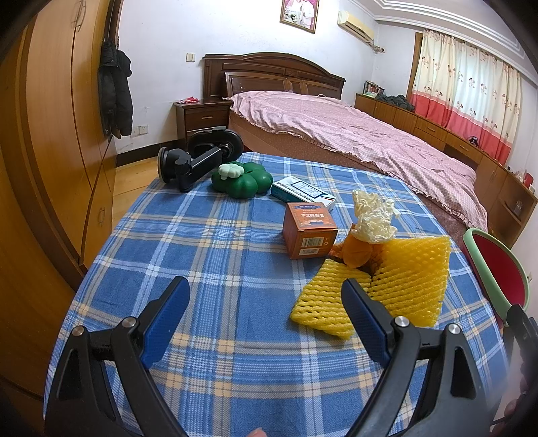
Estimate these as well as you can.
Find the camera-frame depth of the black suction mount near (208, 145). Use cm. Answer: I'd estimate 35.5 cm.
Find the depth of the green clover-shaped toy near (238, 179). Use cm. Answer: I'd estimate 29.2 cm.
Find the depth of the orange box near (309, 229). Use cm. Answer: I'd estimate 19.6 cm.
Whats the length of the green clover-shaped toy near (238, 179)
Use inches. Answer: 3.7 in or so.
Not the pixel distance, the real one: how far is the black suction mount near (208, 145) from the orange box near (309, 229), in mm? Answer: Roughly 266 mm in a straight line.
